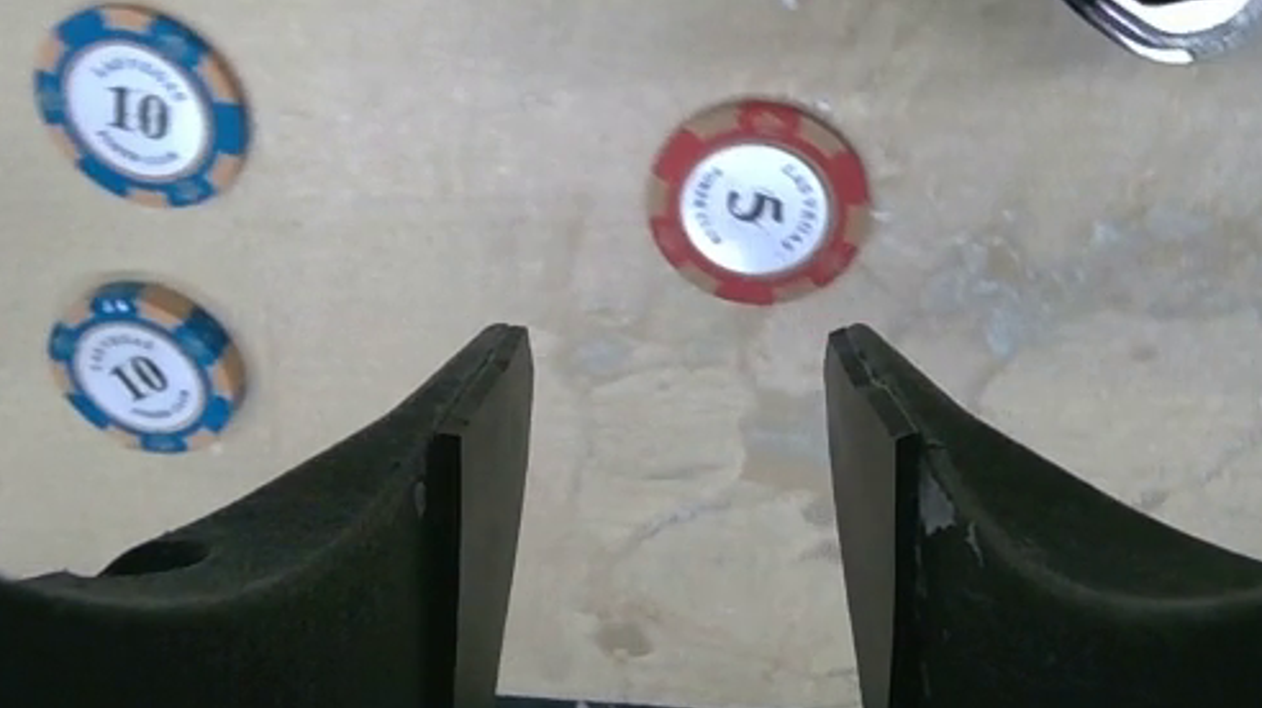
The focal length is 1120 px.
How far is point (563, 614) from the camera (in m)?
0.260
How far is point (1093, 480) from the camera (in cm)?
22.2
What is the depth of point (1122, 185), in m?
0.191
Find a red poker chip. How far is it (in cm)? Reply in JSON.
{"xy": [755, 188], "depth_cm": 19.8}
